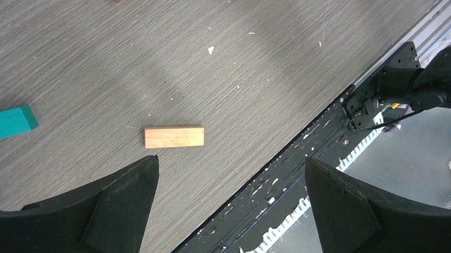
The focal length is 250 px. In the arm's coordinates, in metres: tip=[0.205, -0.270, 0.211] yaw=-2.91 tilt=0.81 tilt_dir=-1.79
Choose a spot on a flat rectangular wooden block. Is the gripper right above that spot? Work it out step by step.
Flat rectangular wooden block: pixel (174, 137)
Where the gripper would land: (171, 123)
Gap right in the picture: about 0.000 m
Gap up in the picture: about -0.017 m
Picture right, in the arm's axes = (cos(yaw), sin(yaw)) = (cos(-2.91), sin(-2.91)) = (-0.973, -0.230)
Picture up, in the arm's axes = (-sin(yaw), cos(yaw)) = (0.230, -0.973)
Move = gap right * picture right + gap up * picture up = 0.000 * (-0.973, -0.230) + (-0.017) * (0.230, -0.973) = (-0.004, 0.017) m
New position = tip + move = (0.205, -0.270) + (-0.004, 0.017) = (0.201, -0.253) m
Length of the move = sqrt((-0.004)^2 + 0.017^2) = 0.017 m
Lined up (within 0.02 m)? 0.017 < 0.02, so yes
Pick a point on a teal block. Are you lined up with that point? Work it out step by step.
Teal block: pixel (12, 123)
Where the gripper would land: (171, 123)
Gap right in the picture: about -0.157 m
Gap up in the picture: about 0.011 m
Picture right, in the arm's axes = (cos(yaw), sin(yaw)) = (cos(-2.91), sin(-2.91)) = (-0.973, -0.230)
Picture up, in the arm's axes = (-sin(yaw), cos(yaw)) = (0.230, -0.973)
Move = gap right * picture right + gap up * picture up = -0.157 * (-0.973, -0.230) + 0.011 * (0.230, -0.973) = (0.155, 0.025) m
New position = tip + move = (0.205, -0.270) + (0.155, 0.025) = (0.360, -0.245) m
Length of the move = sqrt(0.155^2 + 0.025^2) = 0.157 m
Lined up (within 0.02 m)? 0.157 >= 0.02, so no
